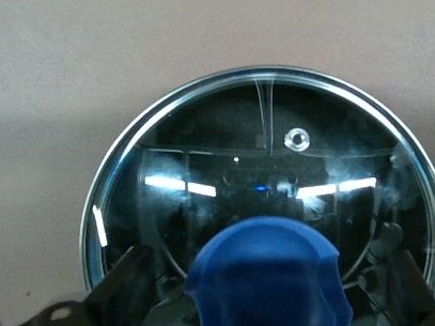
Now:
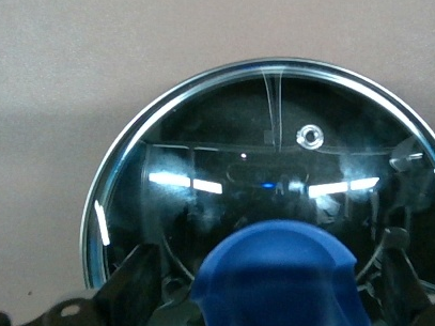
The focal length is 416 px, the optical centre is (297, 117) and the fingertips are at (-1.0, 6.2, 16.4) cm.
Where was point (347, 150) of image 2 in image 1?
[333, 152]
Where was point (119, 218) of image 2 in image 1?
[117, 218]
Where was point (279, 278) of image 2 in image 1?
[267, 270]
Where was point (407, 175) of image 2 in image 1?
[389, 176]
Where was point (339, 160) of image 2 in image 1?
[324, 162]
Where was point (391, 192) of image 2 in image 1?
[375, 193]
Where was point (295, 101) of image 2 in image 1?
[285, 106]
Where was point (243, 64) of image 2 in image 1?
[234, 72]
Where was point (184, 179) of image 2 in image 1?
[179, 181]
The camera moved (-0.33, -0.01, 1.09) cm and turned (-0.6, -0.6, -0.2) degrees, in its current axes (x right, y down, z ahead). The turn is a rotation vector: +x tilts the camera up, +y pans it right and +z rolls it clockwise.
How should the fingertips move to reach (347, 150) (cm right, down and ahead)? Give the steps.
Same point in image 1: (333, 152)
Lens distortion: small
Without the rotation = (333, 152) rotated by (0.6, 0.6, 0.2) degrees = (337, 148)
Disparity in x = 337 - 347 = -10 px
Pixels from centre = 337 - 297 = 40 px
Depth = (focal length * move right - pixels from centre * move ahead) / disparity = (416 * (-0.33) - 40 * 1.09) / (-10) = (-137.28 - 43.6) / (-10) = -180.88 / (-10) = 18.1 cm
Right of the camera = (x - centre x) * depth / focal length = (347 - 297) * 18.1 / 416 = 2.2 cm
Down from the camera = (y - centre y) * depth / focal length = (150 - 117) * 18.1 / 416 = 1.4 cm
Offset = (right, down, depth) - fingertips = (2.2, 1.4, 18.1) - (-1.0, 6.2, 16.4) = (3.2, -4.8, 1.7) cm
Is that point where the fingertips would close? no
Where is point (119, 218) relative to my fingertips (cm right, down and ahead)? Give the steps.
Same point in image 1: (117, 218)
Lens distortion: small
Without the rotation = (117, 218) rotated by (0.6, 0.6, 0.2) degrees = (122, 212)
Disparity in y = 212 - 218 = -6 px, too small to triangulate
Estimated depth ~ 18.1 cm
Right of the camera = (x - centre x) * depth / focal length = (119 - 297) * 18.1 / 416 = -7.7 cm
Down from the camera = (y - centre y) * depth / focal length = (218 - 117) * 18.1 / 416 = 4.4 cm
Offset = (right, down, depth) - fingertips = (-7.7, 4.4, 18.1) - (-1.0, 6.2, 16.4) = (-6.7, -1.8, 1.7) cm
Is that point where the fingertips would close? no
